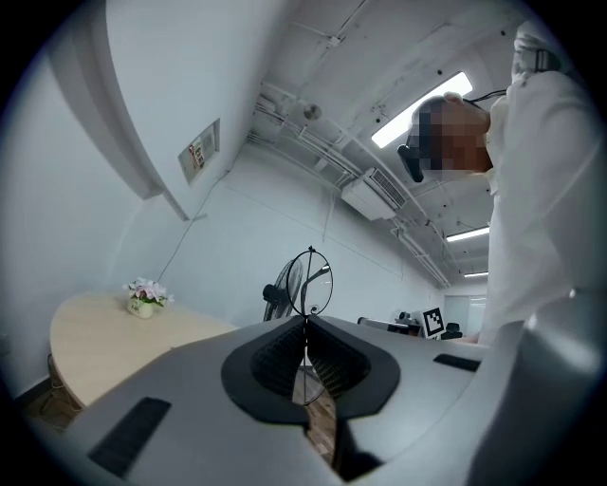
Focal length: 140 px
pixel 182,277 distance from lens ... 1.34 metres
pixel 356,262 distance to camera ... 2.62 metres
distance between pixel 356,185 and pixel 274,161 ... 1.41 metres
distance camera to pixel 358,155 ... 2.15 metres
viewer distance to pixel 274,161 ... 2.17 metres
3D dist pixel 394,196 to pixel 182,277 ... 3.25 metres
